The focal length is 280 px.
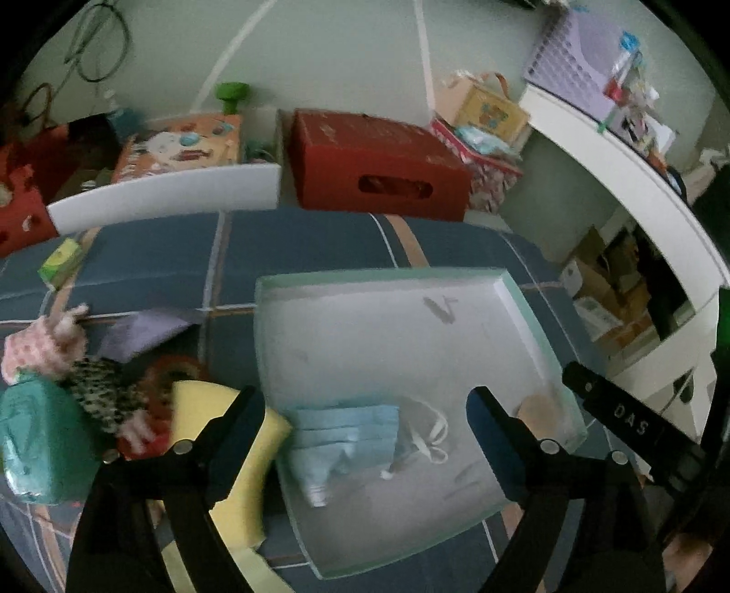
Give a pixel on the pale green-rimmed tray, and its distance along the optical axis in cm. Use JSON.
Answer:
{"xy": [378, 273], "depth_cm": 26.5}

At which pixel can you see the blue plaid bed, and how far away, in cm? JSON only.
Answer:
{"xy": [150, 260], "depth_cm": 23.8}

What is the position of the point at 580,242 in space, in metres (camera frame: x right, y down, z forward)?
(1.298, -0.424, 1.273)

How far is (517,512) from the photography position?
0.186 m

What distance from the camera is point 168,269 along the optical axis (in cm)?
23.9

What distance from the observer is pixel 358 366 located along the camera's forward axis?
23.4 centimetres

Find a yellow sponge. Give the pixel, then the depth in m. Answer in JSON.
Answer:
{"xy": [245, 501], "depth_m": 0.118}

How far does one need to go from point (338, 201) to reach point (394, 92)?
0.371 meters

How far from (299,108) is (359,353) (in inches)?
22.53

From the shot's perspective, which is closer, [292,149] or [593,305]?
[292,149]

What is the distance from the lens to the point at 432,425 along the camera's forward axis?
0.219 metres

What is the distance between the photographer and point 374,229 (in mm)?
353

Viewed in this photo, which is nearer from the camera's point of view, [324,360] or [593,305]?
[324,360]

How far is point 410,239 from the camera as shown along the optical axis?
35.8 centimetres

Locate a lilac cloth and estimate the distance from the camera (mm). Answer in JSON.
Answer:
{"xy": [141, 330], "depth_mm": 160}

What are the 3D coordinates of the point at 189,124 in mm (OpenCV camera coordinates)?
(-311, -339, 343)

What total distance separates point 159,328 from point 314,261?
17.4 centimetres

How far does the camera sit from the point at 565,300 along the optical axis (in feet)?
1.263

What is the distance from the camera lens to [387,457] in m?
0.176

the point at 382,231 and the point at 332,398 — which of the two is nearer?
the point at 332,398

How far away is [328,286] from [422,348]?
0.105 meters
